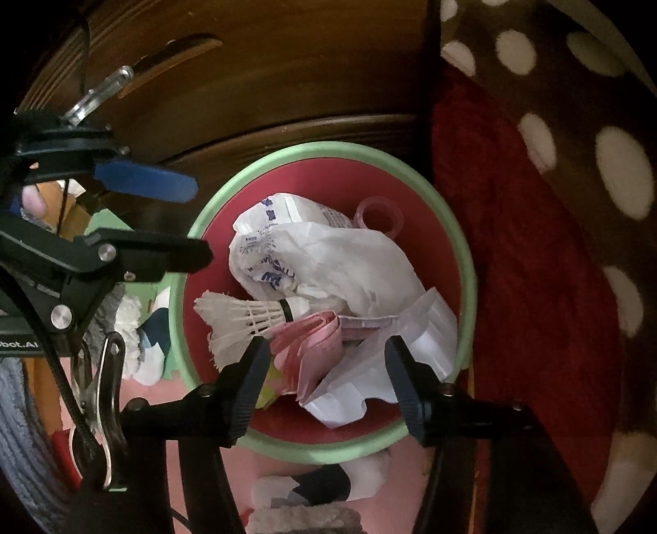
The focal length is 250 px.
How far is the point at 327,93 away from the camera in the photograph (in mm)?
172

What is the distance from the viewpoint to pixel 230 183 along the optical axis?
209 millimetres

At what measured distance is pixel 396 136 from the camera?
21.8 cm

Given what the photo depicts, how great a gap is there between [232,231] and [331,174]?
4.10 inches

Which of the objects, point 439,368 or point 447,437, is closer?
point 447,437

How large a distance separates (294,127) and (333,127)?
0.118 feet

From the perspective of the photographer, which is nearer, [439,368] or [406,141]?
[439,368]

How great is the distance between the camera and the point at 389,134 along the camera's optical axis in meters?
0.217

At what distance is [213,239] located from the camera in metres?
0.208

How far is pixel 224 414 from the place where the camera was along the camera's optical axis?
65 millimetres

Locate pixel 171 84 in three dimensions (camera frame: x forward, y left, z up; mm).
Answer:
(132, 128, 157)

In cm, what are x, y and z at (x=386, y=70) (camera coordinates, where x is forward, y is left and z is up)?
(15.1, -4.7, 16.5)

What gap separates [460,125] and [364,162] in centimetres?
8.7

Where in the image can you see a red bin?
(466, 263)

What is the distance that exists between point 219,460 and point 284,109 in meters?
0.235

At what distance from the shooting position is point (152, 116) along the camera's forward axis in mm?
155

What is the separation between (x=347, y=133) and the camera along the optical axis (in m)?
0.215

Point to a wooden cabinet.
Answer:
(288, 74)

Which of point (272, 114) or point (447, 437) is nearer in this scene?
point (447, 437)
